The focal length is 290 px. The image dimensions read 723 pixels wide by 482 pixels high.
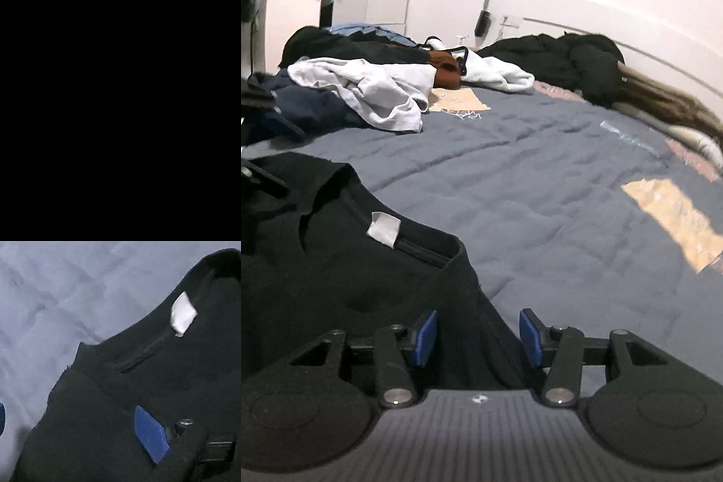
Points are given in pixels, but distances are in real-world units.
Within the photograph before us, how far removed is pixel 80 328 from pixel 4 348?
0.212 ft

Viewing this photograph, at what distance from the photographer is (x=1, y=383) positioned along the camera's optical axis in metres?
0.202

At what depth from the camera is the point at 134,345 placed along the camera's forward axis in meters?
0.202

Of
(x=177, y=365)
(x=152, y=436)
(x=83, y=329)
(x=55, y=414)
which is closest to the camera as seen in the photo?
(x=152, y=436)

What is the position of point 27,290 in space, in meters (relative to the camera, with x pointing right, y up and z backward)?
(-0.091, 0.069, -0.272)

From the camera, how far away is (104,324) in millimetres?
232

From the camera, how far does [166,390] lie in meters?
0.180

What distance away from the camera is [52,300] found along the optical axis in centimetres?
25.9

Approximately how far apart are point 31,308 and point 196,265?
6.04 inches

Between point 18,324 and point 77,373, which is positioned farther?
point 18,324

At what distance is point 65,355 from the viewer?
21.5 cm

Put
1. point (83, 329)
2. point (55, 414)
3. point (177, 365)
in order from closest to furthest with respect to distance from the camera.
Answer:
point (55, 414), point (177, 365), point (83, 329)

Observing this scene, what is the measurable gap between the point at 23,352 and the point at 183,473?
0.582ft

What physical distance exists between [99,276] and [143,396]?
0.149 m

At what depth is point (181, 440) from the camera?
9.2 centimetres

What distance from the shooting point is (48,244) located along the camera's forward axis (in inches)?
12.94

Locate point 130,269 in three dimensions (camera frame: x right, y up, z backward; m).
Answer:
(0.011, 0.090, -0.279)

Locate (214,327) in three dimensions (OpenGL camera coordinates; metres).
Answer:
(0.071, 0.024, -0.209)

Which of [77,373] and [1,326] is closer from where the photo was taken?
[77,373]

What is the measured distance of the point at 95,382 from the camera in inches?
7.12

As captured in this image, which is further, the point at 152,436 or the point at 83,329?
the point at 83,329

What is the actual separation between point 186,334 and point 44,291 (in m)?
0.143

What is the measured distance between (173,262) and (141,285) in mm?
51
